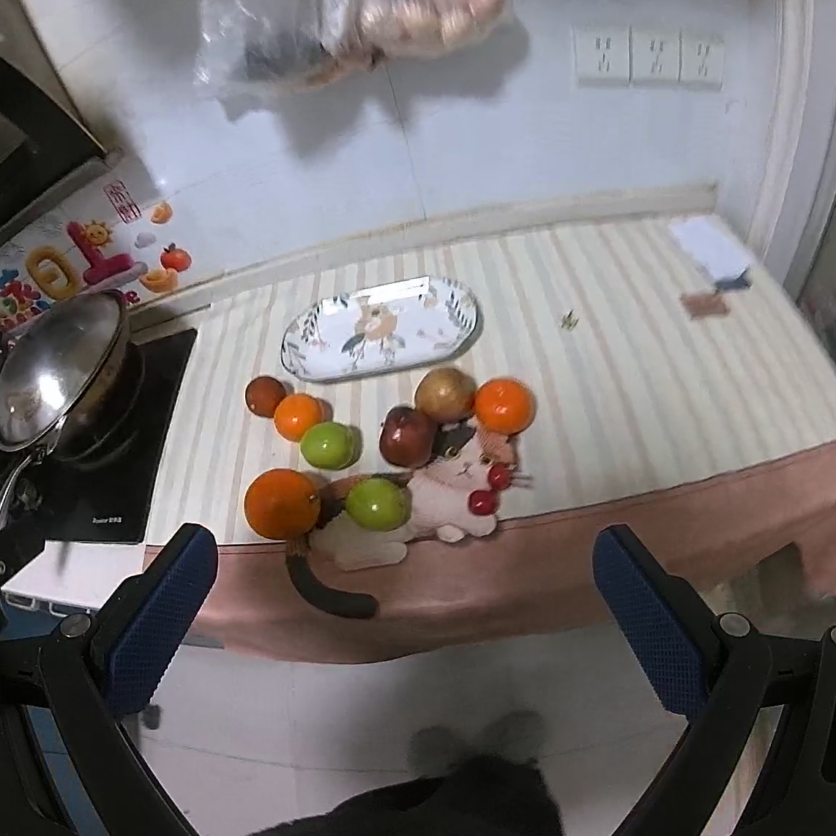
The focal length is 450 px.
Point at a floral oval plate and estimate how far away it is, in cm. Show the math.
Position in the image: (417, 321)
Endpoints: (282, 349), (477, 309)
Size in the image = sqrt((477 - 282)**2 + (349 - 309)**2) = 199 px
Physical size ~ 28.1 cm
Distance = focal length * physical size / size in the image = 450 * 28.1 / 199 = 63.5 cm
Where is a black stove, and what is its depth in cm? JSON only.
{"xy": [100, 500], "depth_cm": 57.6}
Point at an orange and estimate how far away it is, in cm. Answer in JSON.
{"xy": [283, 503], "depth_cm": 44.5}
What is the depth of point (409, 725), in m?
0.945
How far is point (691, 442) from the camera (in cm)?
43.9
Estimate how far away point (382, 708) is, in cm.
98.4
